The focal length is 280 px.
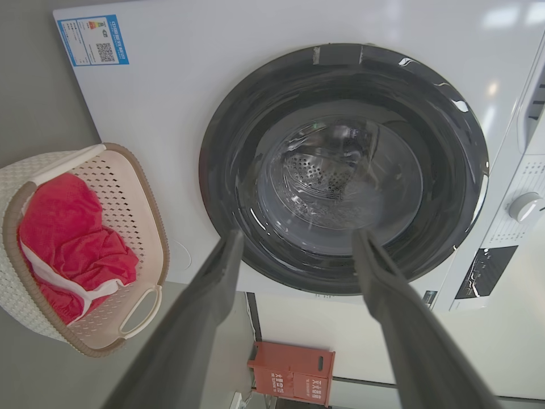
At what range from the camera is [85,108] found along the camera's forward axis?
0.554 metres

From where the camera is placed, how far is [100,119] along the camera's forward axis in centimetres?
56.3

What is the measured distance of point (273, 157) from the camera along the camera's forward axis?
539mm

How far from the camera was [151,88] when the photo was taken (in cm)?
50.8

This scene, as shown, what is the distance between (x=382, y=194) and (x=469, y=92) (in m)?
0.226

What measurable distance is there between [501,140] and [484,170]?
54 millimetres

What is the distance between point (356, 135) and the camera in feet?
1.625

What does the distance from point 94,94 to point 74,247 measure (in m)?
0.275

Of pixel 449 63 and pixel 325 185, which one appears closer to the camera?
pixel 449 63

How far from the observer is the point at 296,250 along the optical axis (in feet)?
2.119

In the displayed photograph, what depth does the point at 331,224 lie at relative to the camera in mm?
618

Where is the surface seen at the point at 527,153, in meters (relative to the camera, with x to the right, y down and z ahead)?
(0.422, -0.087, 0.418)

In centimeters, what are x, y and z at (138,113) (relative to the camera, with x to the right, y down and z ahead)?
(-24.5, -16.7, 54.3)

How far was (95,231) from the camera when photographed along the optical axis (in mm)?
540

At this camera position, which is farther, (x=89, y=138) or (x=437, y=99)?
(x=89, y=138)

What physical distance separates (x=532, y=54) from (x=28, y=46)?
737 millimetres

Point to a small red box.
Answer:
(290,371)
